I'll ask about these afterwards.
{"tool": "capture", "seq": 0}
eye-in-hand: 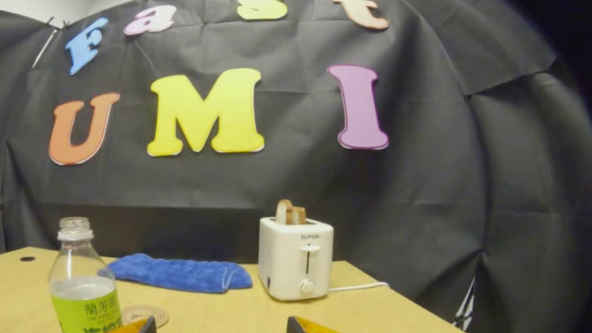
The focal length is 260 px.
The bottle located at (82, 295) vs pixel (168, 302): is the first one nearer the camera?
Yes
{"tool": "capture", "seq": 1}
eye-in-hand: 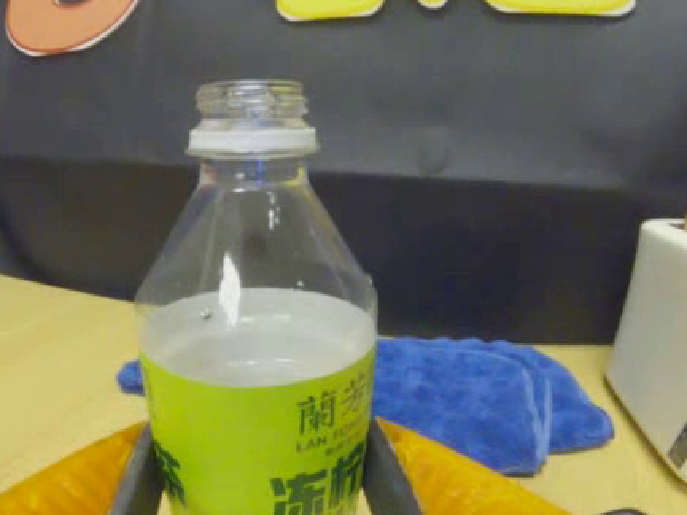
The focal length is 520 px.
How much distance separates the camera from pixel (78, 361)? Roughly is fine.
Approximately 0.43 m.
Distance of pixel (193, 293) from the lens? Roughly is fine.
It's about 0.11 m away.
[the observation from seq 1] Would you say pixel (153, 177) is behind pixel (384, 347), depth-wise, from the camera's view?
Yes
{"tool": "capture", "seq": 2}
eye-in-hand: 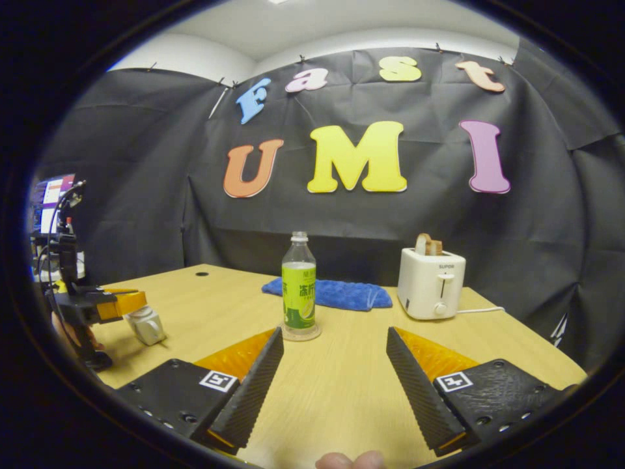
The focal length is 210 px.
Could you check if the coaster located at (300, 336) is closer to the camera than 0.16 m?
No
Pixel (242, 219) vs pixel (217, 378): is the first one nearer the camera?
No
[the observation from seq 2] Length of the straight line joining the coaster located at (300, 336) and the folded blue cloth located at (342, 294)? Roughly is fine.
Approximately 0.23 m.
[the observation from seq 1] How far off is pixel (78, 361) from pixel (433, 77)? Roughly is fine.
That's roughly 0.45 m.
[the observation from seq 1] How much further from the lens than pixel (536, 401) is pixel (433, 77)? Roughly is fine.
It's 0.07 m farther away.
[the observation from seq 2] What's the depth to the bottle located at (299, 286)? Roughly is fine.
Around 0.36 m.
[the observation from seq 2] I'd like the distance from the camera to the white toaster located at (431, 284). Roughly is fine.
The depth is 0.37 m.
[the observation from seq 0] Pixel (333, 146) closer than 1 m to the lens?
Yes
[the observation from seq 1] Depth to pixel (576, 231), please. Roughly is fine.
Its depth is about 0.44 m.
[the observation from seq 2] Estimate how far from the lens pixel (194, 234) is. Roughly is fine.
Close to 1.04 m.
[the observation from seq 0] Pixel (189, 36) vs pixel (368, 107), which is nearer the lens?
Pixel (368, 107) is the nearer one.
